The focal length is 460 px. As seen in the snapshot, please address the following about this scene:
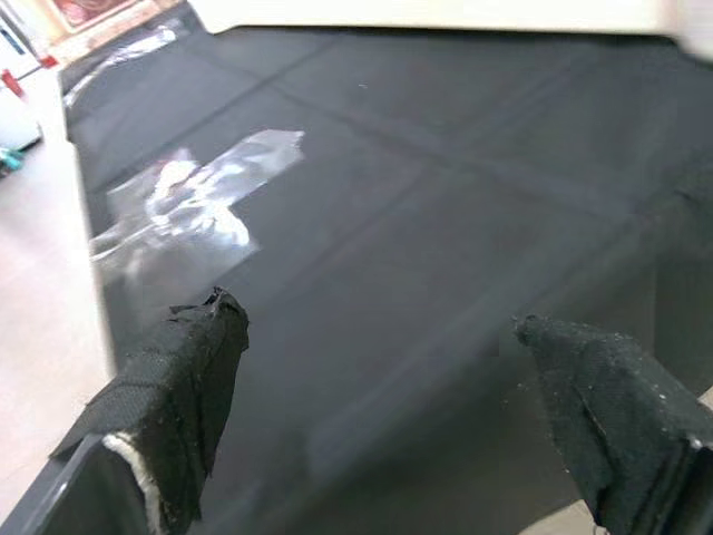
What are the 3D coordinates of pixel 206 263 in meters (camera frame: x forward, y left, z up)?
(0.221, 0.075, 0.003)

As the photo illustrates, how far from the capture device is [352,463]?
5.27 inches

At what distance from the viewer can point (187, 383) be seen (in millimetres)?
70

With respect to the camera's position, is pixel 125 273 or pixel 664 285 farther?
pixel 125 273

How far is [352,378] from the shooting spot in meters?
0.151

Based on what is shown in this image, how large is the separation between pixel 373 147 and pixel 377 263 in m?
0.085

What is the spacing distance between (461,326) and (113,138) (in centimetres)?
38.3

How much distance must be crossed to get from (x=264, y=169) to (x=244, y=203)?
0.029 metres

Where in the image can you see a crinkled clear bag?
(196, 200)

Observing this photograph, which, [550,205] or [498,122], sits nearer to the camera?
[550,205]

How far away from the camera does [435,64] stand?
279 millimetres

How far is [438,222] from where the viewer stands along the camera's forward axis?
0.186m

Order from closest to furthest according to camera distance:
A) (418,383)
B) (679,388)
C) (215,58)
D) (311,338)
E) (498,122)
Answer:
(679,388) → (418,383) → (311,338) → (498,122) → (215,58)

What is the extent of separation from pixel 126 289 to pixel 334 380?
5.41 inches

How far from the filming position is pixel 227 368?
0.292ft

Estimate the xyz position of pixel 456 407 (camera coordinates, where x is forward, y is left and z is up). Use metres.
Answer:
(0.139, -0.029, -0.042)

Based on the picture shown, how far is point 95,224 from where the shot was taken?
294 mm

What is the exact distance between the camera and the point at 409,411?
5.46 inches
